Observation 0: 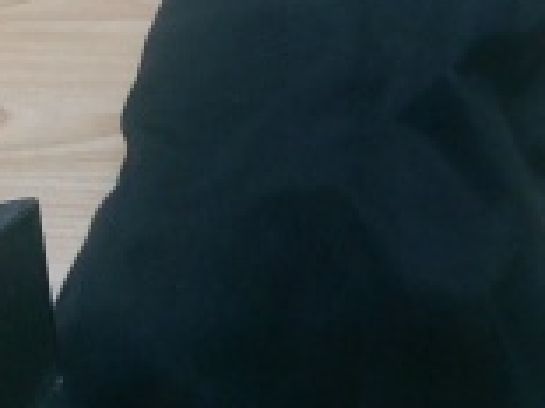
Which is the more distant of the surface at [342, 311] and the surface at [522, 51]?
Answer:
the surface at [522, 51]
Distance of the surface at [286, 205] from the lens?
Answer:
17.6 cm
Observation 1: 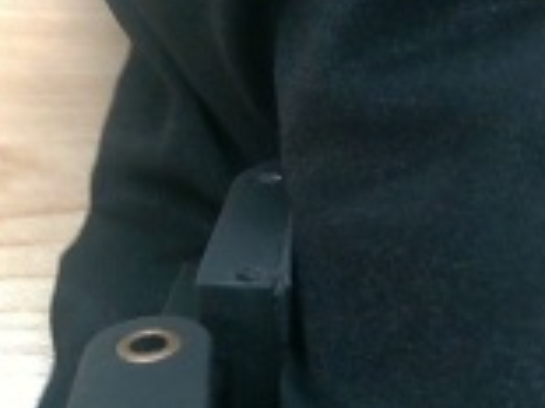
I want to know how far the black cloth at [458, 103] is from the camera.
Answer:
6.7 cm
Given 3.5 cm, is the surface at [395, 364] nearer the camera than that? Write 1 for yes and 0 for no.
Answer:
0
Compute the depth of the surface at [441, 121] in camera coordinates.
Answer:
6.7 cm
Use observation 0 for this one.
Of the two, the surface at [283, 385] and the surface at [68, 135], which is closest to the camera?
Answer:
the surface at [283, 385]
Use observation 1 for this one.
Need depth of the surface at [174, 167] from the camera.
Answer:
11.7 cm
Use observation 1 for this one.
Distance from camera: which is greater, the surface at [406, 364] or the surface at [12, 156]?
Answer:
the surface at [12, 156]
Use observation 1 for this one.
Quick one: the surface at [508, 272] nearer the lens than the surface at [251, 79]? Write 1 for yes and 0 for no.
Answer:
1
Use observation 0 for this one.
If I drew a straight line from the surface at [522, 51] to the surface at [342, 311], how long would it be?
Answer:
8.6 cm
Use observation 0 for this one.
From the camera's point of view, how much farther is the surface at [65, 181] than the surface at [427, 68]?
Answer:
8.0 cm
